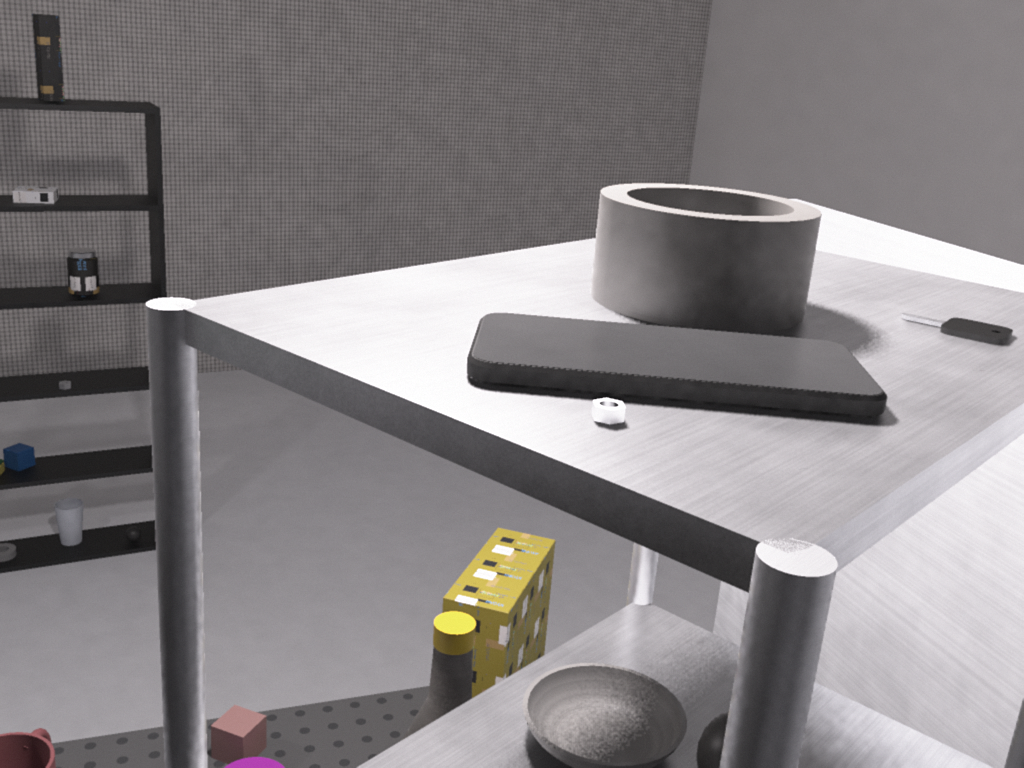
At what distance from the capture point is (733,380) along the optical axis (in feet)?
1.16

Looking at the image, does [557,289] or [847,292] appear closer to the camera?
[557,289]

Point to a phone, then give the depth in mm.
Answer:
[672,365], 365 mm

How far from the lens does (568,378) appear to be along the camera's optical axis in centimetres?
35.2

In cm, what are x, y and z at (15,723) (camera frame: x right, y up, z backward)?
(-99.6, -68.1, -208.7)

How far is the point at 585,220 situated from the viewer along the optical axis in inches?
186.69

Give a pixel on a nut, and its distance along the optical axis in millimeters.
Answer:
(608, 411), 327 millimeters

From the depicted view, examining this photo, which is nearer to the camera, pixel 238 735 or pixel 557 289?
pixel 557 289

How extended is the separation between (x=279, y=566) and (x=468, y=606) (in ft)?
6.23

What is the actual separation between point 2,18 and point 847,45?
3.03 meters

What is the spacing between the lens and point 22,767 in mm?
929

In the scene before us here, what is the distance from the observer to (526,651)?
1055 mm

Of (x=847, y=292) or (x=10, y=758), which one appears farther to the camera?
(x=10, y=758)

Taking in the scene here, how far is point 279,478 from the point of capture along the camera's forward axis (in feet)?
10.73

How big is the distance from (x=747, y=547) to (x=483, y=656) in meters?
0.75

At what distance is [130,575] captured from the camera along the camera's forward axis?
8.710 ft

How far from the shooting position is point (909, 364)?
1.373 ft

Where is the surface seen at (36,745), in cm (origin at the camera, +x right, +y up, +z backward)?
(-42.0, -31.9, -91.9)

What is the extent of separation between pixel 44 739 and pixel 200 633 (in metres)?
0.56
